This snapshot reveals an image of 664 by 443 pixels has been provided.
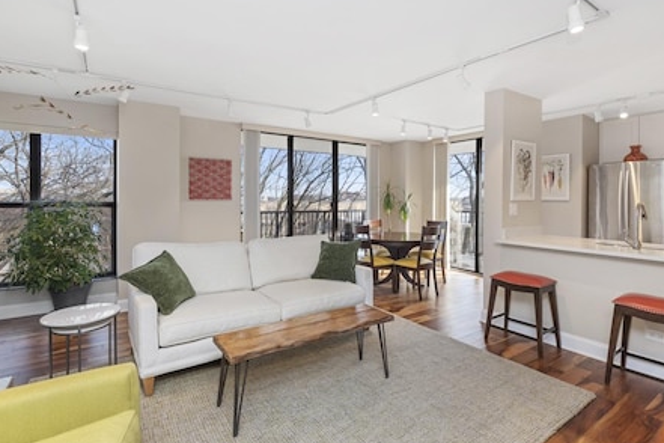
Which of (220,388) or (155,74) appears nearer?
(220,388)

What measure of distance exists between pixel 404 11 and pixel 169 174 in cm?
351

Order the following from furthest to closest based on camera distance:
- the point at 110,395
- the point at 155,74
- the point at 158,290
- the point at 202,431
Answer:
the point at 155,74 → the point at 158,290 → the point at 202,431 → the point at 110,395

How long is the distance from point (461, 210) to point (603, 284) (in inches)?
150

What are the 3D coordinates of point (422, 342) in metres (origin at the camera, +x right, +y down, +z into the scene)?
(0.83, 1.08, 3.27)

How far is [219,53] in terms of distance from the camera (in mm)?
2899

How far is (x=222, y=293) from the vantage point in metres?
3.25

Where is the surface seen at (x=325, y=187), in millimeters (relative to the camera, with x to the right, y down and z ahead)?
(-79, -641, 6784)

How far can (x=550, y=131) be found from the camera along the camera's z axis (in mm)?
4983

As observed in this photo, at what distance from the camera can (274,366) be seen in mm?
2879

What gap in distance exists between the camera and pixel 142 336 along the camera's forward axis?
8.37 ft

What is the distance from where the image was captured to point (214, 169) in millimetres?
5336

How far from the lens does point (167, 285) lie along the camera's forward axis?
282cm

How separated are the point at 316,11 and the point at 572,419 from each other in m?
2.89

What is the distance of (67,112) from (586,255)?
5.57m

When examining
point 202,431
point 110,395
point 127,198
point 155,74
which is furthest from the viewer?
point 127,198

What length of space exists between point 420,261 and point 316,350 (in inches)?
88.6

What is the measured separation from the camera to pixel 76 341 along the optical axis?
11.7 feet

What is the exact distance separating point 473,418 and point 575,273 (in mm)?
1735

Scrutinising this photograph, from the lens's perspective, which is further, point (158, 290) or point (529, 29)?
point (158, 290)

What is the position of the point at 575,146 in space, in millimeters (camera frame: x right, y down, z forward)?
(3313, -1013, 4695)

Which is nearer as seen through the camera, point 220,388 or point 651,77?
point 220,388

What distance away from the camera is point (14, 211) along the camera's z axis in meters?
4.36
